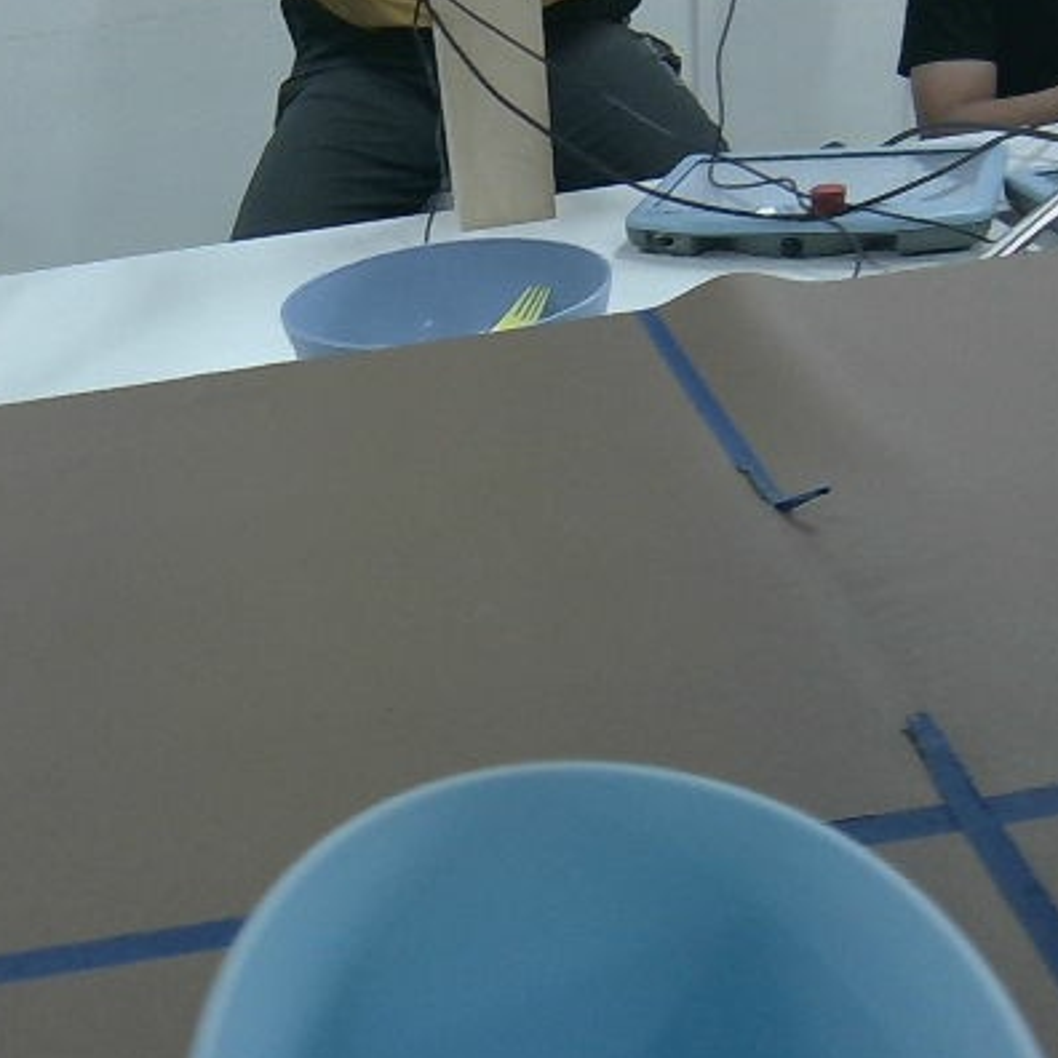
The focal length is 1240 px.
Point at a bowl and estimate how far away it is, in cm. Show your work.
Pixel: (434, 289)
Edge pixels: (280, 316), (608, 265)
Size in pixels = √((608 − 280)² + (316 − 265)²) = 332 px
Real size ≈ 19.7 cm
Depth = focal length × real size / size in pixels = 1240 × 19.7 / 332 = 73.6 cm
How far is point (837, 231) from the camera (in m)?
0.97
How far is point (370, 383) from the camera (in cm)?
60.3
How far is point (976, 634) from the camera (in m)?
0.37
